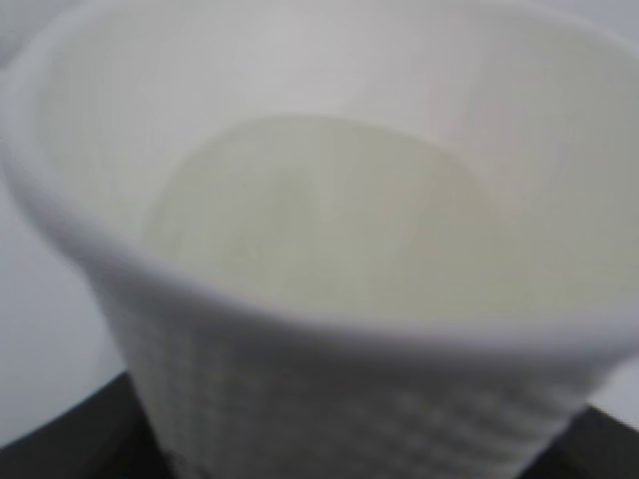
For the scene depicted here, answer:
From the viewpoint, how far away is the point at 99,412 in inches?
2.90

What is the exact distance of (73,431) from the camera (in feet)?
0.227

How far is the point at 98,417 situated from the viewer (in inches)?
2.86
